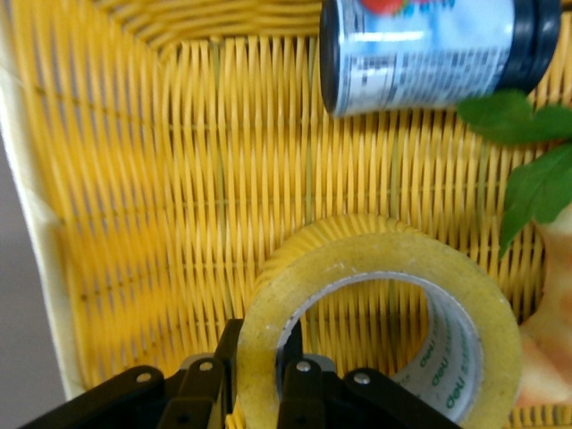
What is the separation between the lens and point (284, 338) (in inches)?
5.05

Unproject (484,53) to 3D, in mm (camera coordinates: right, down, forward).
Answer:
(68, -56, 118)

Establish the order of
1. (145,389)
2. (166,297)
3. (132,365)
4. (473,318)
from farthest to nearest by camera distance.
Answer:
(166,297)
(132,365)
(473,318)
(145,389)

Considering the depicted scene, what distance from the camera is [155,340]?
17.0 cm

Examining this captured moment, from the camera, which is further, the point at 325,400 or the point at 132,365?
the point at 132,365

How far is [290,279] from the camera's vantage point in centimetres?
12.3

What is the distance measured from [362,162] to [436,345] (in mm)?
99

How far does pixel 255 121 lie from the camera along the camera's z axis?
167 mm

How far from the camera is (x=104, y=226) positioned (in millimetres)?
144

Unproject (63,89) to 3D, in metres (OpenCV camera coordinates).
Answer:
(-0.083, -0.046, 0.126)

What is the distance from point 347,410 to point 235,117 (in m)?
0.131

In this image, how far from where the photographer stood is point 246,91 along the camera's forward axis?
165 millimetres

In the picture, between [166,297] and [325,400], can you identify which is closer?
[325,400]

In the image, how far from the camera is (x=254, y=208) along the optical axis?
0.574 feet

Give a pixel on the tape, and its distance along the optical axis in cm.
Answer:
(379,335), 18.9 cm

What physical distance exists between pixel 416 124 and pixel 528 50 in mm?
54

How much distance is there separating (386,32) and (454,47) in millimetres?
24

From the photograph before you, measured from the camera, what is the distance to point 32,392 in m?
0.198
